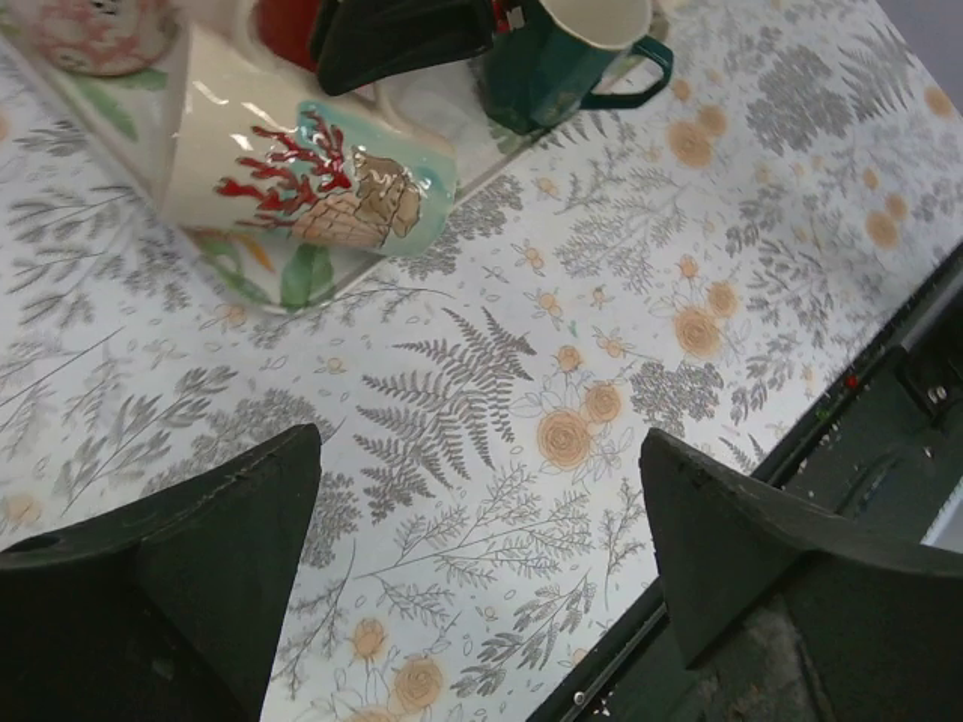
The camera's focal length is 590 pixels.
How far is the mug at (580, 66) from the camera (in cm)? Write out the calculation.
Physical span ≈ 12.5 cm
Edge pixels: (483, 66), (671, 66)
Apparent span = 671 − 483 = 188 px
Distance from the camera = focal length × physical span ÷ apparent span = 590 × 12.5 ÷ 188 = 39.2 cm
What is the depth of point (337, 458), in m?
0.350
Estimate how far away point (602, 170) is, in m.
0.468
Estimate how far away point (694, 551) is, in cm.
11.0
